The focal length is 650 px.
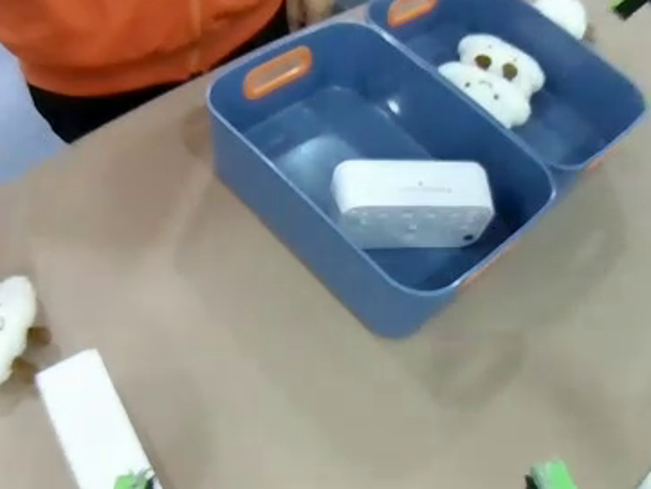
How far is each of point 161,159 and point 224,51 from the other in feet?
0.750

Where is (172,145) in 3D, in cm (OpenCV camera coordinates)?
(-15.2, -10.0, 63.6)

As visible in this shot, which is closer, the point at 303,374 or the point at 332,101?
the point at 303,374

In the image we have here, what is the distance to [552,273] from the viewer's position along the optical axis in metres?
0.614

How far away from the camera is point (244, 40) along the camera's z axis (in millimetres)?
803

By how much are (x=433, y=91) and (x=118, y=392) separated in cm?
39.5

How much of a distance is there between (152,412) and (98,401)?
0.076 m

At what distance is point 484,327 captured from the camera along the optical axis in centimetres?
57.2

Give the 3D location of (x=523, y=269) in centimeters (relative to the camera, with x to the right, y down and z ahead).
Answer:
(19.1, 2.2, 61.2)

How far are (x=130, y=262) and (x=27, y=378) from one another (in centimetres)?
13.6

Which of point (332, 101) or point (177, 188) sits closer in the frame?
point (177, 188)

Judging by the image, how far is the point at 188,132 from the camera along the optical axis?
647mm

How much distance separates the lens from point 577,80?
70.4 centimetres

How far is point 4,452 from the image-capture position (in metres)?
0.455

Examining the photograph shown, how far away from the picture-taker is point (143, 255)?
56.5 cm

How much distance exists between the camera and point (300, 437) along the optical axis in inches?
19.55

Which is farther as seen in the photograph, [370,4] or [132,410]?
[370,4]

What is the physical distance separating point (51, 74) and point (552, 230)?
23.10 inches

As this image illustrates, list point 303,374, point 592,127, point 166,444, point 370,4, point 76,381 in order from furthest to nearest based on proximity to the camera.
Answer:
point 592,127 → point 370,4 → point 303,374 → point 166,444 → point 76,381

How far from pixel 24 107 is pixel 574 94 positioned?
5.444 feet

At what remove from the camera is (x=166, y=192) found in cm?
60.5

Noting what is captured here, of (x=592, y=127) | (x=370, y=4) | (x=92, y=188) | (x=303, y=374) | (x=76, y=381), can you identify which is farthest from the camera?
(x=592, y=127)

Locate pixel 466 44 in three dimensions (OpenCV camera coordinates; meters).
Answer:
(0.160, -0.233, 0.720)
